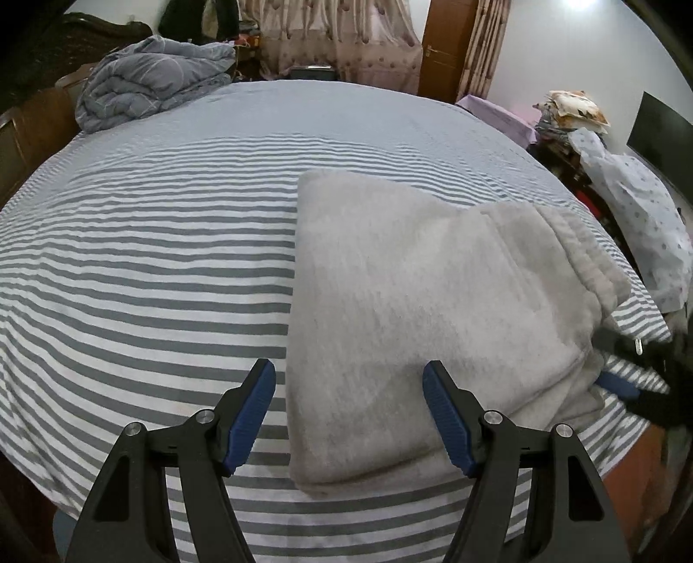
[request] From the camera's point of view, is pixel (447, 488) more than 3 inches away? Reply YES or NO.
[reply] YES
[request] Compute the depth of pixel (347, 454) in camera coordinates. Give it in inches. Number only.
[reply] 3.9
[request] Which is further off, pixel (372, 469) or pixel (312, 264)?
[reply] pixel (312, 264)
